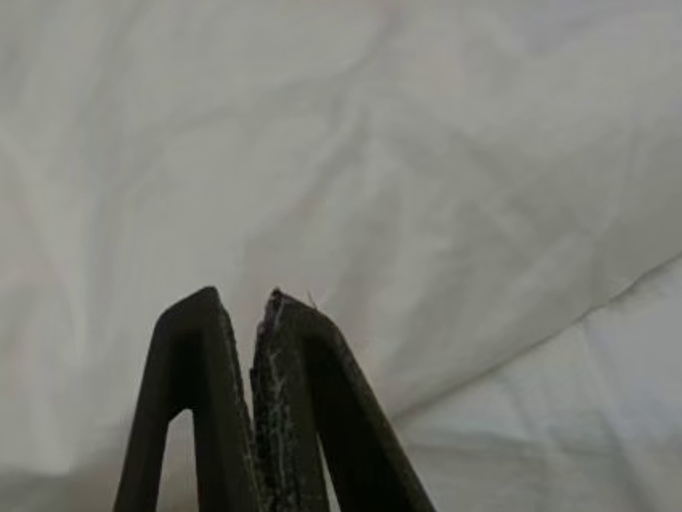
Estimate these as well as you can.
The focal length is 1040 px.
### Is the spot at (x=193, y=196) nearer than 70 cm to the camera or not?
Yep.

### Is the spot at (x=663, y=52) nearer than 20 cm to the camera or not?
Nope.

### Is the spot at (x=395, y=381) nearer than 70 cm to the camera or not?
Yep.

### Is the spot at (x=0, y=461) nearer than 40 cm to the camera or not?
Yep.

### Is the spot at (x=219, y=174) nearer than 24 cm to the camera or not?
Nope.

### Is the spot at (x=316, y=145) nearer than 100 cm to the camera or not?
Yep.

